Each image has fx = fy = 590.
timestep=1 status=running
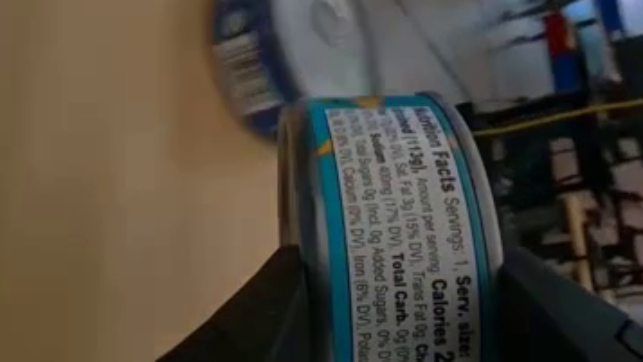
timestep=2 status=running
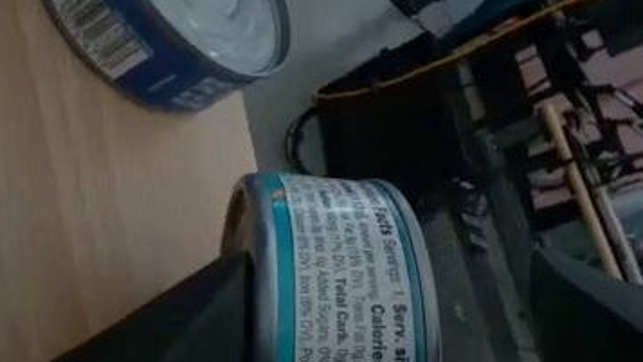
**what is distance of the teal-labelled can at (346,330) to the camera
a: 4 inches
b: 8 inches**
a: 4 inches

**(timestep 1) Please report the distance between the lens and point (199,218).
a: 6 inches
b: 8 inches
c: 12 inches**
b: 8 inches

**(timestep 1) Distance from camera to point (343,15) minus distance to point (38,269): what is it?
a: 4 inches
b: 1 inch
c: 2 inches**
a: 4 inches

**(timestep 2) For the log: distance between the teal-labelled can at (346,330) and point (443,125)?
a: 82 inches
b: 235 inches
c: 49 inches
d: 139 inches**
a: 82 inches

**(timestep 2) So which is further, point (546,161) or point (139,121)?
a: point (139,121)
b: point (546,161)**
b: point (546,161)

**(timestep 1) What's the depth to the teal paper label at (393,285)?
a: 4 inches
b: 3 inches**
a: 4 inches

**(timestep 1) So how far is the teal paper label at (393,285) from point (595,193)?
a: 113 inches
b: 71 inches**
a: 113 inches

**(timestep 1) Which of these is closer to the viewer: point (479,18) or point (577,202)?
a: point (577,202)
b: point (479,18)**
a: point (577,202)

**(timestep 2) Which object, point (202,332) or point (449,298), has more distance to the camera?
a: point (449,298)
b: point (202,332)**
a: point (449,298)

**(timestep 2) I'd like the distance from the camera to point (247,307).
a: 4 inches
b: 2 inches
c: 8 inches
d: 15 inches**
a: 4 inches

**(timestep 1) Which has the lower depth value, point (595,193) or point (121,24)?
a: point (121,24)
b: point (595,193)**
a: point (121,24)

